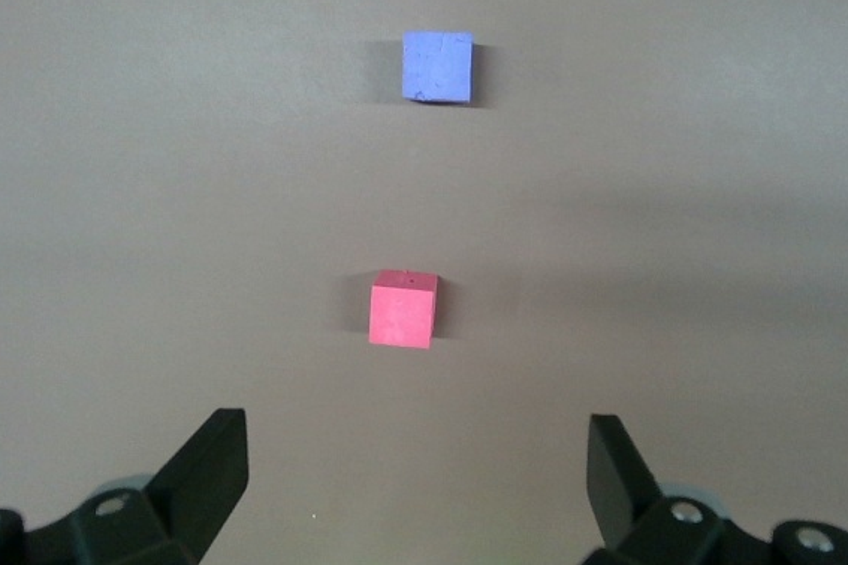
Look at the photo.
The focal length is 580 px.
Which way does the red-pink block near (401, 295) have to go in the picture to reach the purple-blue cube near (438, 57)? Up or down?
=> up
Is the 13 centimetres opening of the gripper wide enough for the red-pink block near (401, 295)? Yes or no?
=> yes
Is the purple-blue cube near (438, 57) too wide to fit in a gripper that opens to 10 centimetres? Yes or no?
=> no
